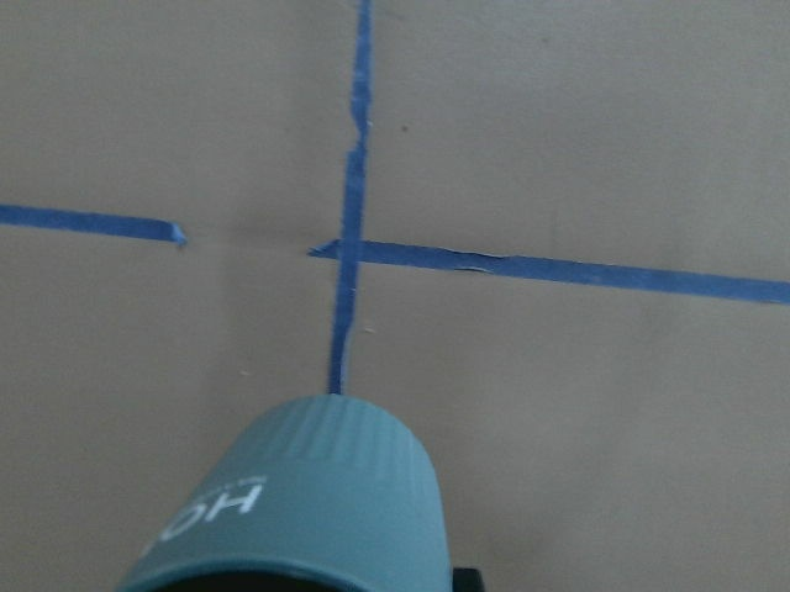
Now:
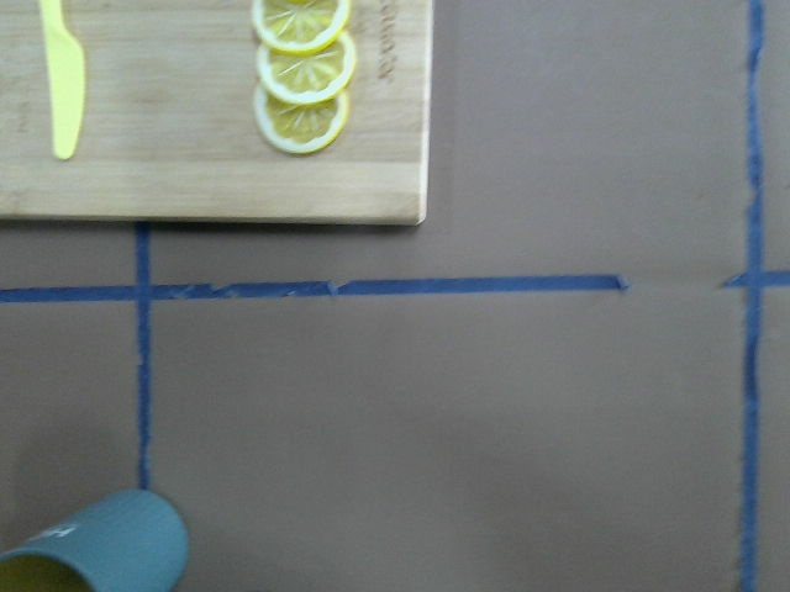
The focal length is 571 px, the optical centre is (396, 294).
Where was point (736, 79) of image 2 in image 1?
out of view
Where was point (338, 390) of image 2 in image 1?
out of view
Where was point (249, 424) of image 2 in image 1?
out of view
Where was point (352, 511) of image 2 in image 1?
out of view
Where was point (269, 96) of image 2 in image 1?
out of view
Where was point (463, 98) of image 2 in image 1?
out of view
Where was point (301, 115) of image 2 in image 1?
out of view
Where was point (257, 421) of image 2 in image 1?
out of view
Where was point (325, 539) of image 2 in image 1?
out of view
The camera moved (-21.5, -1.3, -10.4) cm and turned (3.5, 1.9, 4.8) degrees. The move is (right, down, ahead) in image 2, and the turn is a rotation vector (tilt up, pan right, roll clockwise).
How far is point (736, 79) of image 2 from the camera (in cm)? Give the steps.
Same point in image 1: out of view, so can't triangulate
Estimated depth ≈ 36.9 cm
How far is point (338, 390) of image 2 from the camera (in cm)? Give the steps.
Same point in image 1: out of view, so can't triangulate
Estimated depth ≈ 38.4 cm
